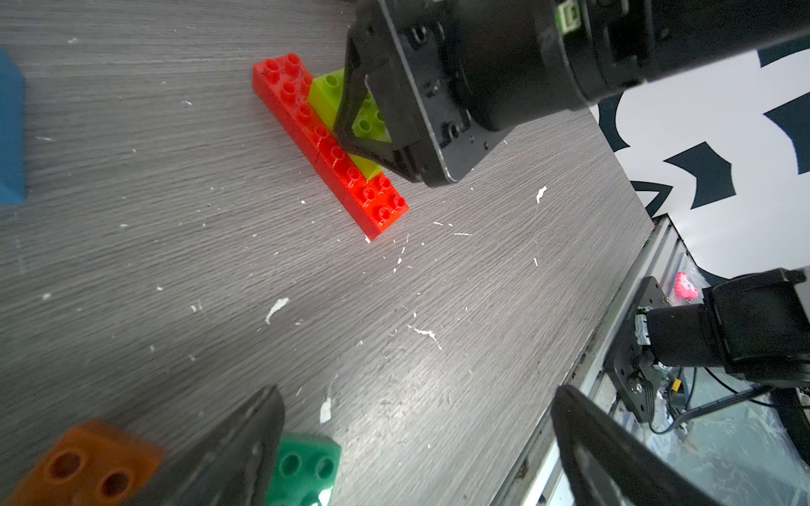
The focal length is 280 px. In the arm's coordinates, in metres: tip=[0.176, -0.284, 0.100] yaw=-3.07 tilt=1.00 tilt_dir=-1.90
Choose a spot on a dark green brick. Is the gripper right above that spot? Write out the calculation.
Dark green brick: pixel (307, 464)
Spot straight below the gripper: (334, 393)
Offset right in the picture ~ -0.016 m
Offset up in the picture ~ -0.026 m
Picture right, in the arm's axes = (cos(yaw), sin(yaw)) = (cos(-3.07), sin(-3.07)) = (-0.997, -0.072)
Picture up, in the arm's axes = (-sin(yaw), cos(yaw)) = (0.072, -0.997)
Move = offset right * picture right + offset up * picture up = -0.016 * (-0.997, -0.072) + (-0.026) * (0.072, -0.997) = (0.014, 0.027) m
New position = tip + move = (0.176, -0.284) + (0.014, 0.027) = (0.190, -0.257) m
Length of the move = sqrt(0.014**2 + 0.027**2) = 0.030 m
Lined up (within 0.02 m)? 0.030 >= 0.02, so no
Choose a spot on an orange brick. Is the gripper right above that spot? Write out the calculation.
Orange brick: pixel (87, 464)
Spot straight below the gripper: (334, 393)
Offset right in the picture ~ -0.091 m
Offset up in the picture ~ -0.018 m
Picture right, in the arm's axes = (cos(yaw), sin(yaw)) = (cos(-3.07), sin(-3.07)) = (-0.997, -0.072)
Picture up, in the arm's axes = (-sin(yaw), cos(yaw)) = (0.072, -0.997)
Move = offset right * picture right + offset up * picture up = -0.091 * (-0.997, -0.072) + (-0.018) * (0.072, -0.997) = (0.089, 0.024) m
New position = tip + move = (0.176, -0.284) + (0.089, 0.024) = (0.265, -0.260) m
Length of the move = sqrt(0.089**2 + 0.024**2) = 0.092 m
Lined up (within 0.02 m)? 0.092 >= 0.02, so no
